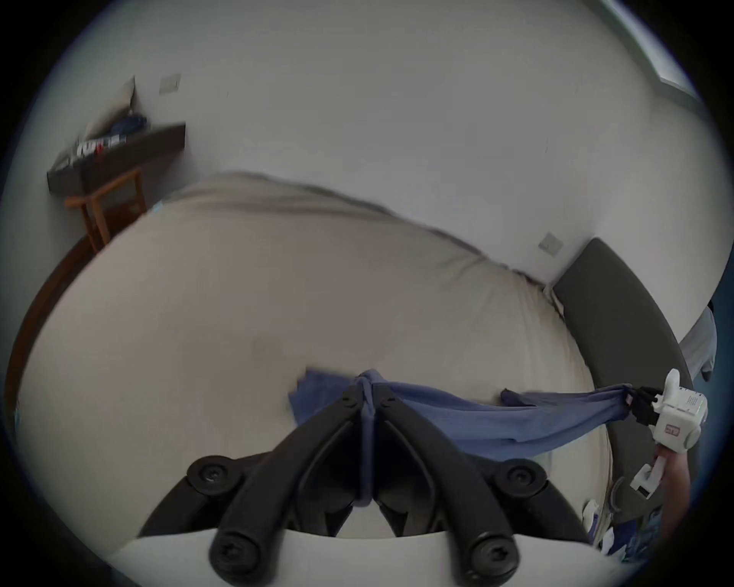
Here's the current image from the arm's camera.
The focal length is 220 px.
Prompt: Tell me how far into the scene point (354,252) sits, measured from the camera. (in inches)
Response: around 24.0 in

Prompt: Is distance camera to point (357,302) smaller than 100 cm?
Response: yes

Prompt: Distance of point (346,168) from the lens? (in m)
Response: around 0.796 m

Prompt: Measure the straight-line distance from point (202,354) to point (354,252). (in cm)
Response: around 46.0 cm

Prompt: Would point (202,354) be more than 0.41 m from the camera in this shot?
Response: no

